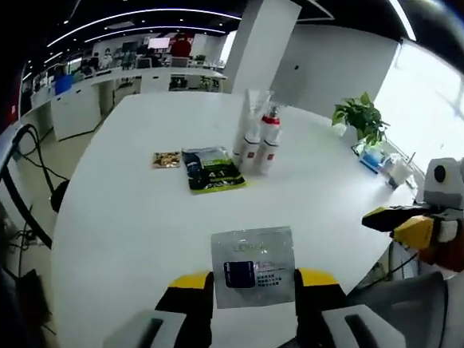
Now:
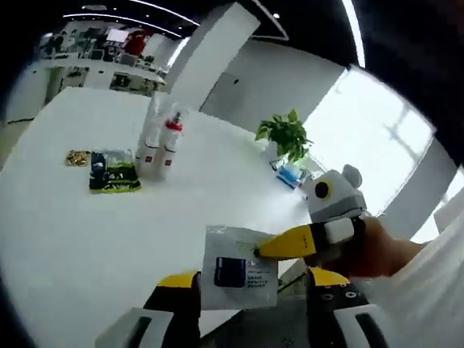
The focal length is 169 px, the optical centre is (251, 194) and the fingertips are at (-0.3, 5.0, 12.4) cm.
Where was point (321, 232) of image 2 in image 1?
[436, 229]
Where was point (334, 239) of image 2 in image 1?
[443, 238]
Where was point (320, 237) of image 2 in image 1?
[434, 234]
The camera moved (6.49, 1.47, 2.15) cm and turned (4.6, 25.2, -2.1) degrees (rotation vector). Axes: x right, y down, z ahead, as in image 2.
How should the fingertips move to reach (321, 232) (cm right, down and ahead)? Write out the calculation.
Match in image 1: (436, 229)
Lens distortion: too large to triangulate
Depth by eye ≈ 14.2 cm
Right of the camera ≈ 6.4 cm
Down from the camera ≈ 3.5 cm
From the fingertips = (right, down, depth) - fingertips = (6.4, 3.5, 14.2) - (-0.3, 5.0, 12.4) = (6.7, -1.5, 1.8) cm
Between the fingers? no
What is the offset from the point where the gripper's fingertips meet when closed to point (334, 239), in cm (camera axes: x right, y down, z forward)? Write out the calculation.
Match in image 1: (443, 238)
Lens distortion: too large to triangulate
Depth by eye ≈ 13.7 cm
Right of the camera ≈ 7.5 cm
Down from the camera ≈ 4.0 cm
From the fingertips = (right, down, depth) - fingertips = (7.5, 4.0, 13.7) - (-0.3, 5.0, 12.4) = (7.8, -1.0, 1.3) cm
Between the fingers? no
